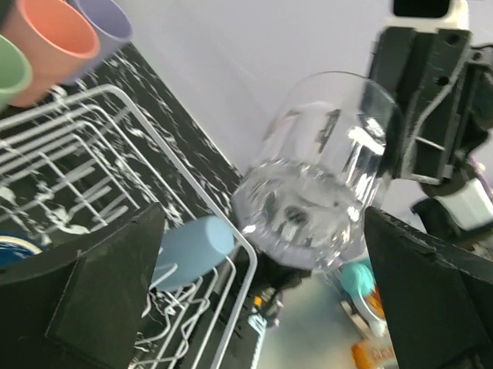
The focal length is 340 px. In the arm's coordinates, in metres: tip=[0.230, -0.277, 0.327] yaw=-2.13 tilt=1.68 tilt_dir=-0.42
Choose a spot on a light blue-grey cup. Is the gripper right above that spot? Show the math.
Light blue-grey cup: at (201, 242)
Where the gripper would land: (263, 211)
Error right in the image ≈ 0.121 m (measured parallel to the ground, though from here the point appears left of the landing spot)
Error up in the image ≈ 0.155 m (measured parallel to the ground, though from here the point appears below the landing spot)
Image right, in the arm's axes = (cos(yaw), sin(yaw)) = (cos(-2.13), sin(-2.13)) = (-0.531, -0.848)
Image up, in the arm's axes = (-sin(yaw), cos(yaw)) = (0.848, -0.531)
Move = error right × image right + error up × image up = 0.121 × (-0.531, -0.848) + 0.155 × (0.848, -0.531) = (0.067, -0.185) m
New position = tip + move = (0.230, -0.277) + (0.067, -0.185) = (0.297, -0.462) m
Length of the move = √(0.067² + (-0.185)²) = 0.197 m
Lined up (within 0.02 m)? 0.197 ≥ 0.02, so no
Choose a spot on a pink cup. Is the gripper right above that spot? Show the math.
Pink cup: at (56, 53)
Where the gripper would land: (263, 211)
Error right in the image ≈ -0.122 m
Error up in the image ≈ 0.260 m
Image right, in the arm's axes = (cos(yaw), sin(yaw)) = (cos(-2.13), sin(-2.13)) = (-0.531, -0.848)
Image up, in the arm's axes = (-sin(yaw), cos(yaw)) = (0.848, -0.531)
Move = error right × image right + error up × image up = -0.122 × (-0.531, -0.848) + 0.260 × (0.848, -0.531) = (0.285, -0.035) m
New position = tip + move = (0.230, -0.277) + (0.285, -0.035) = (0.515, -0.312) m
Length of the move = √(0.285² + (-0.035)²) = 0.287 m
Lined up (within 0.02 m)? 0.287 ≥ 0.02, so no
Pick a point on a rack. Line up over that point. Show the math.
Rack: at (77, 161)
Where the gripper would land: (263, 211)
Error right in the image ≈ -0.025 m
Error up in the image ≈ 0.261 m
Image right, in the arm's axes = (cos(yaw), sin(yaw)) = (cos(-2.13), sin(-2.13)) = (-0.531, -0.848)
Image up, in the arm's axes = (-sin(yaw), cos(yaw)) = (0.848, -0.531)
Move = error right × image right + error up × image up = -0.025 × (-0.531, -0.848) + 0.261 × (0.848, -0.531) = (0.235, -0.117) m
New position = tip + move = (0.230, -0.277) + (0.235, -0.117) = (0.465, -0.394) m
Length of the move = √(0.235² + (-0.117)²) = 0.263 m
Already lined up (within 0.02 m)? 0.263 ≥ 0.02, so no
